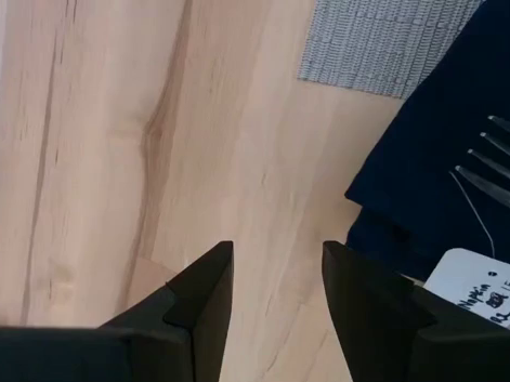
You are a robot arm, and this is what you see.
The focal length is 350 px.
lateral correction for the white paper tag	Right
forward distance from fingertips along the gripper's pointing direction to the white paper tag	1.9 centimetres
